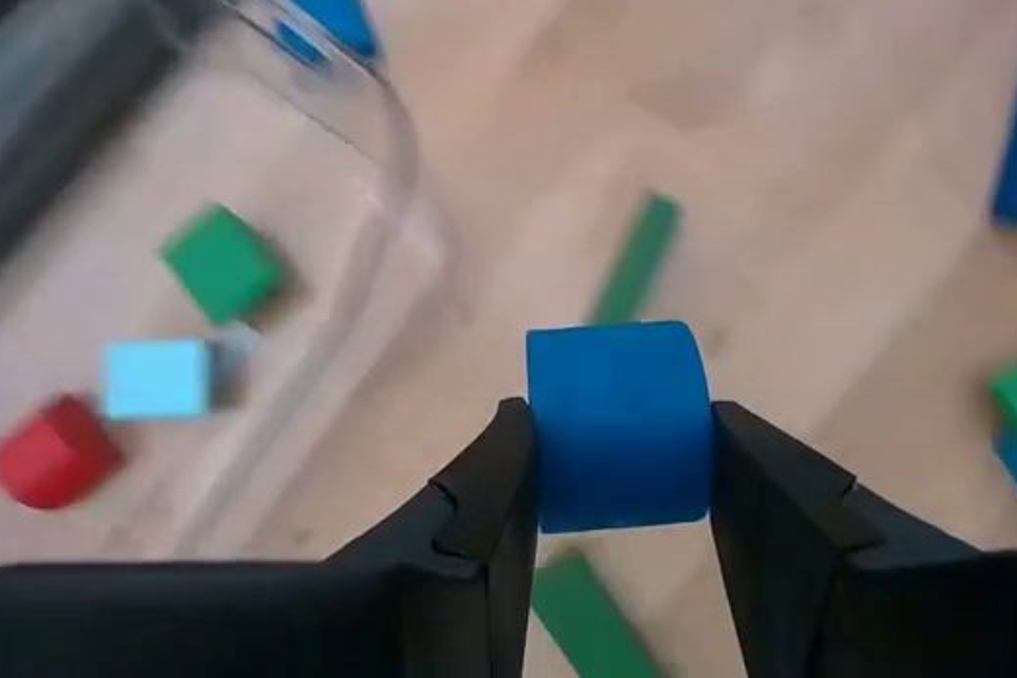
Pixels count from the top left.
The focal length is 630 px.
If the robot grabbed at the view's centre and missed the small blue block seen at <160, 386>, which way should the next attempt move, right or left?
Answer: left
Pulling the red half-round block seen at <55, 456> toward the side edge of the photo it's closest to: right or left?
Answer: left
